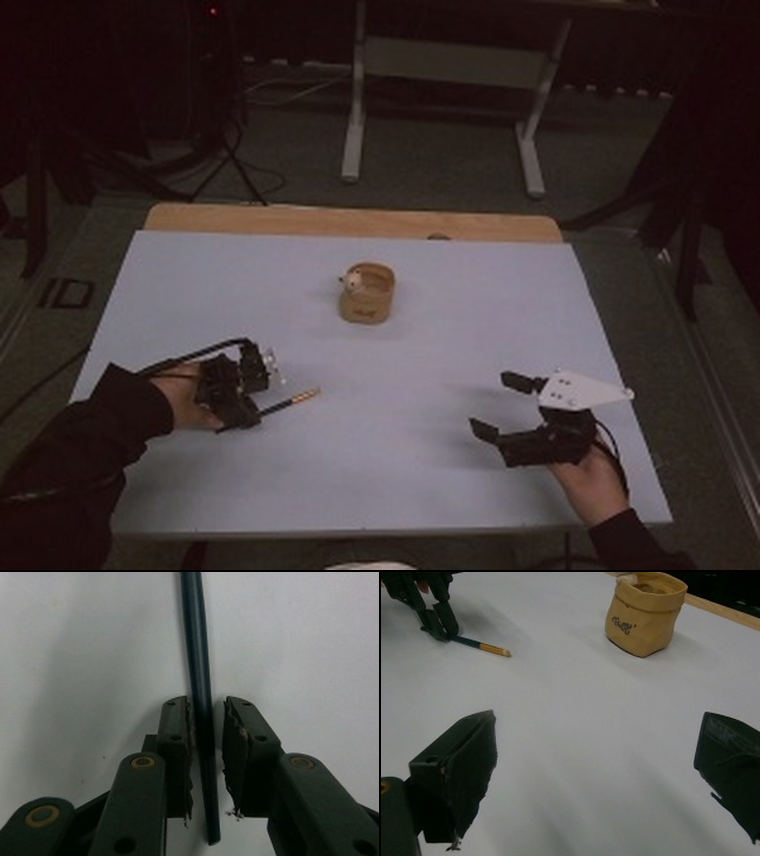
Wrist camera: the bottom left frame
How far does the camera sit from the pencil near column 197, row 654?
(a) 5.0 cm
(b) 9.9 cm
b
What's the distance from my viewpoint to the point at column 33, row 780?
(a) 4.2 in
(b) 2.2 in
a
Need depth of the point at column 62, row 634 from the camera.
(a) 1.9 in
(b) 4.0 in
b
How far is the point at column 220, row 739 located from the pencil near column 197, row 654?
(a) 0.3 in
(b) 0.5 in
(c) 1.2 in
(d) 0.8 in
c
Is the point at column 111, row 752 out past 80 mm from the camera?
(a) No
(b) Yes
b
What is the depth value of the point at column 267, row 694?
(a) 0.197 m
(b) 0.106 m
b
